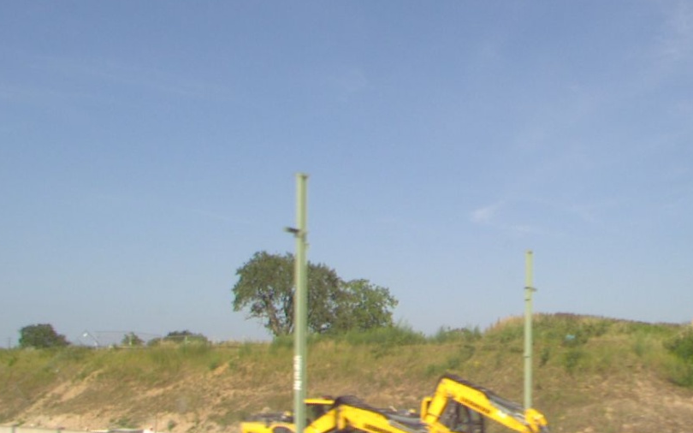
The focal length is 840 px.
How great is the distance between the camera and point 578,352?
45748 mm

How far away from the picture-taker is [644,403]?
4048 centimetres

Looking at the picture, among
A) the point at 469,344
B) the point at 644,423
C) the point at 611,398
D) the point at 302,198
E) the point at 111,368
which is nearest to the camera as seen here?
the point at 302,198

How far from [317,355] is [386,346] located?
18.2 ft

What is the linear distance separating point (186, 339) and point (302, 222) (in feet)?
150

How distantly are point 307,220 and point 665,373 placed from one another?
28.7 meters

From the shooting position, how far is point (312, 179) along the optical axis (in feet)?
73.8

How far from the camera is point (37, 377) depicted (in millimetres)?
71637

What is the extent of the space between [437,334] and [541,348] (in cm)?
757

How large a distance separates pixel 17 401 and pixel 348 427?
4998cm

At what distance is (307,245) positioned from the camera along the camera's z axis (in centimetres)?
2214

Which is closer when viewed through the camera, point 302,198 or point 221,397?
point 302,198

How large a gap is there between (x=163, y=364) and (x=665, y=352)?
37.2 meters

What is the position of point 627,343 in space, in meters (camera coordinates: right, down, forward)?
(16.01, 6.84, 46.16)

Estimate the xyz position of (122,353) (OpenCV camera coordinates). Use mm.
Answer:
(-18051, 10839, 69979)

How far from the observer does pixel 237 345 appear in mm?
71728

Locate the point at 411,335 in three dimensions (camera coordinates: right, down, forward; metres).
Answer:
(4.26, 7.39, 53.79)

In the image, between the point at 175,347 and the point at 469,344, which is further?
the point at 175,347

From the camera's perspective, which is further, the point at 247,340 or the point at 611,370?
the point at 247,340

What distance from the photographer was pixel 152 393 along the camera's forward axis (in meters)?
61.3

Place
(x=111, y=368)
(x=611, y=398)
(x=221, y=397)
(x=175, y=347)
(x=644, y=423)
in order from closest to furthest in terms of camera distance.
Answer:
(x=644, y=423), (x=611, y=398), (x=221, y=397), (x=111, y=368), (x=175, y=347)

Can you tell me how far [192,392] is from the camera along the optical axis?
59.0 meters

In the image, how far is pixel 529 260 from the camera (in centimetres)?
3259
